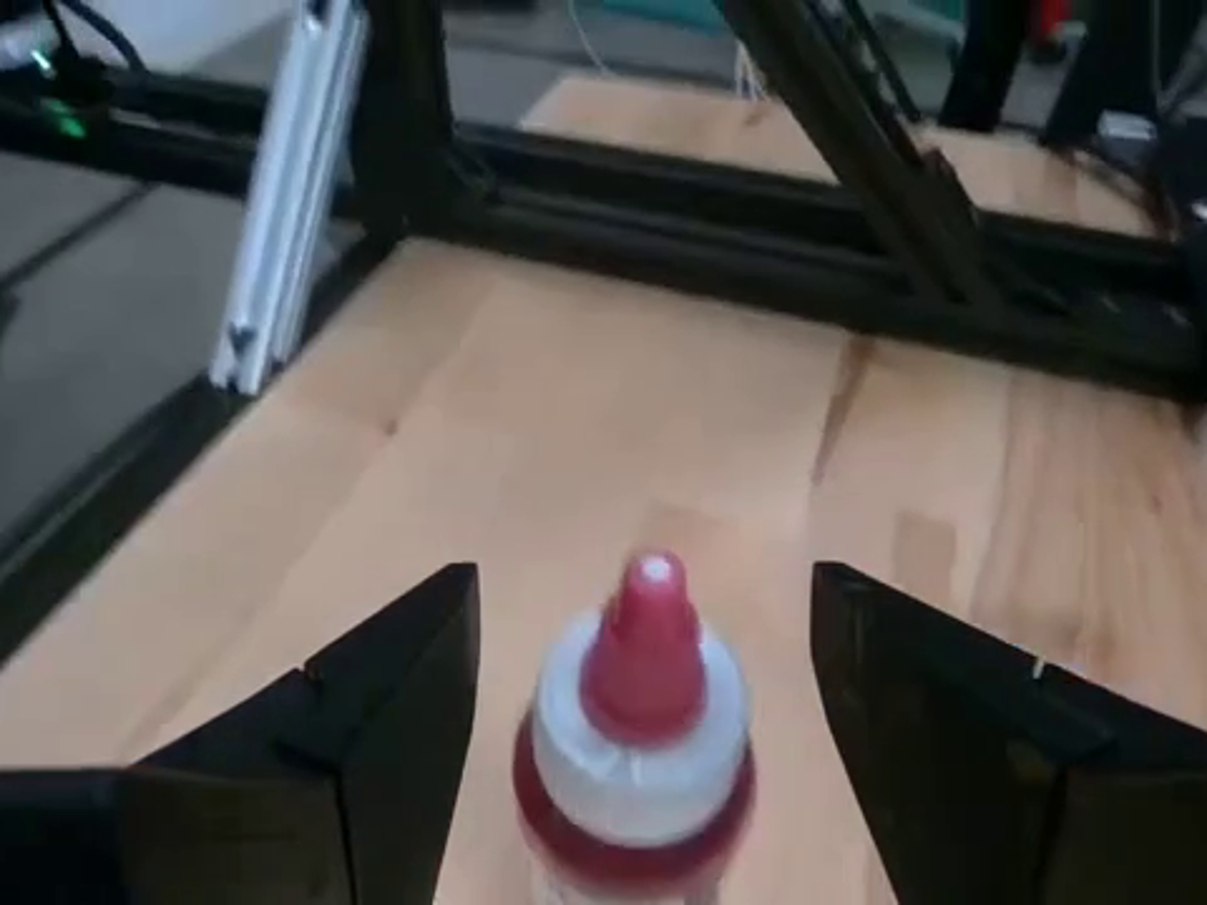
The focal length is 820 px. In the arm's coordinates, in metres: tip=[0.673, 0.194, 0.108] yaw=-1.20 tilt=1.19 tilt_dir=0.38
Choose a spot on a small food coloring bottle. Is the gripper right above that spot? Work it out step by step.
Small food coloring bottle: pixel (634, 730)
Going straight down, the gripper lands at: (630, 887)
Error right in the image ≈ -0.003 m
Error up in the image ≈ -0.019 m, ignoring height (the point only appears above the landing spot because of the viewpoint)
Image right, in the arm's axes = (cos(yaw), sin(yaw)) = (cos(-1.20), sin(-1.20)) = (0.362, -0.932)
Image up, in the arm's axes = (-sin(yaw), cos(yaw)) = (0.932, 0.362)
Move = error right · image right + error up · image up = -0.003 · (0.362, -0.932) + (-0.019) · (0.932, 0.362) = (-0.019, -0.004) m
New position = tip + move = (0.673, 0.194) + (-0.019, -0.004) = (0.654, 0.190) m
Distance to move = √((-0.019)² + (-0.004)²) = 0.019 m
Lined up (within 0.02 m)? 0.019 < 0.02, so yes
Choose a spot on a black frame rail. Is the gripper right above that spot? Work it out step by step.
Black frame rail: pixel (592, 214)
Going straight down, the gripper lands at: (630, 887)
Error right in the image ≈ -0.005 m
Error up in the image ≈ 0.255 m
Image right, in the arm's axes = (cos(yaw), sin(yaw)) = (cos(-1.20), sin(-1.20)) = (0.362, -0.932)
Image up, in the arm's axes = (-sin(yaw), cos(yaw)) = (0.932, 0.362)
Move = error right · image right + error up · image up = -0.005 · (0.362, -0.932) + 0.255 · (0.932, 0.362) = (0.236, 0.097) m
New position = tip + move = (0.673, 0.194) + (0.236, 0.097) = (0.909, 0.291) m
Distance to move = √(0.236² + 0.097²) = 0.255 m
Lined up (within 0.02 m)? 0.255 ≥ 0.02, so no
